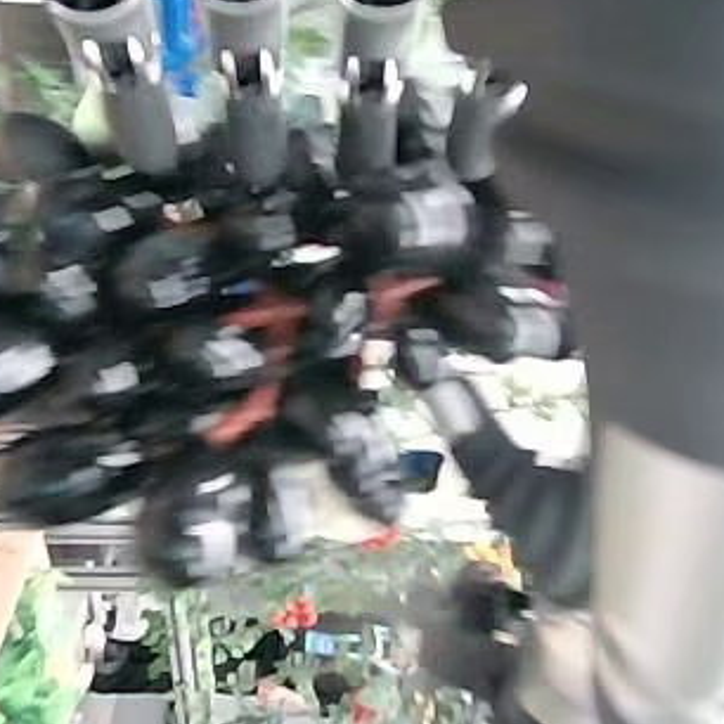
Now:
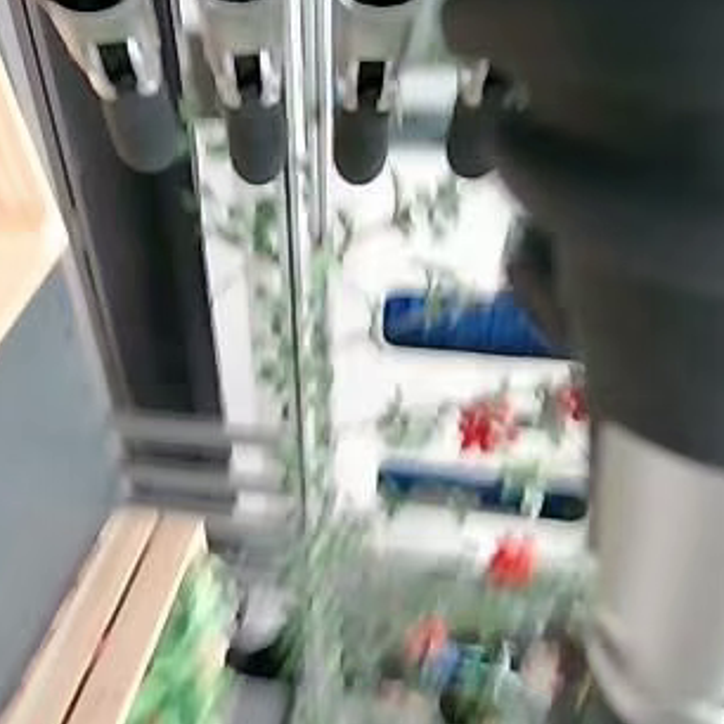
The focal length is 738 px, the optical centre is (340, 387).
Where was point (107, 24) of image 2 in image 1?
on the gripper
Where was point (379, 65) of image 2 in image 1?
on the gripper
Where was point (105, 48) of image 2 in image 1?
on the gripper
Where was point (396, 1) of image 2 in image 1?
on the gripper
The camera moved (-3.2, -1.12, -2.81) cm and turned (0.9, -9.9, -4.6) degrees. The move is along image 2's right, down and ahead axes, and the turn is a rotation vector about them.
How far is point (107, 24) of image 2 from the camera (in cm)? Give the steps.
Same point in image 1: it moves with the camera, so can't triangulate
Depth by eye ≈ 11.8 cm
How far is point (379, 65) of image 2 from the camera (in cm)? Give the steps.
Same point in image 1: it moves with the camera, so can't triangulate
Depth by eye ≈ 13.9 cm
